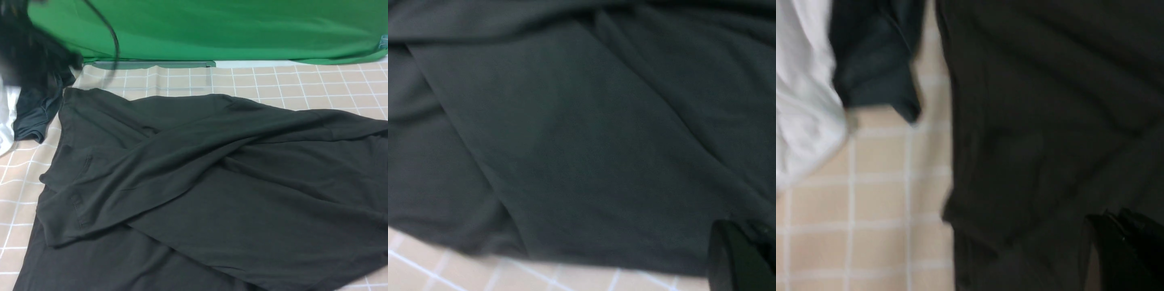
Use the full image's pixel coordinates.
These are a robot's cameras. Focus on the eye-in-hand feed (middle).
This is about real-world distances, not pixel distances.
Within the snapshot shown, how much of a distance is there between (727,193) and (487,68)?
26.7 cm

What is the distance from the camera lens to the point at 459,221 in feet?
1.10

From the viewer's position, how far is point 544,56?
15.22 inches

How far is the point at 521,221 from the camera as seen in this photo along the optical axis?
32.3cm

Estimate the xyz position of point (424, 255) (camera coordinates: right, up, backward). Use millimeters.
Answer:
(-139, -97, -333)

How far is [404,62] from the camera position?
0.40 m

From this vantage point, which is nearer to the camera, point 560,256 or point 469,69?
point 560,256

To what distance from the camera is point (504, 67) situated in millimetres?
386

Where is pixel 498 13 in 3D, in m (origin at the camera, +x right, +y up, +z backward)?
(-0.090, 0.143, -0.406)

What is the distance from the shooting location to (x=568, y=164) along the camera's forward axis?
1.146 feet

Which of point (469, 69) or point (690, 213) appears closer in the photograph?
point (690, 213)

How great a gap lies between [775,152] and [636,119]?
136mm

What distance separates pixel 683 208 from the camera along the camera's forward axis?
1.080ft

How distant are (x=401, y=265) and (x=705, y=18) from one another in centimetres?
38.2

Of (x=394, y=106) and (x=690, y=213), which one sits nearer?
(x=690, y=213)

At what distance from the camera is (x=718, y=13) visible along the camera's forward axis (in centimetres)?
39.1

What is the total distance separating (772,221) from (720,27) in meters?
0.21
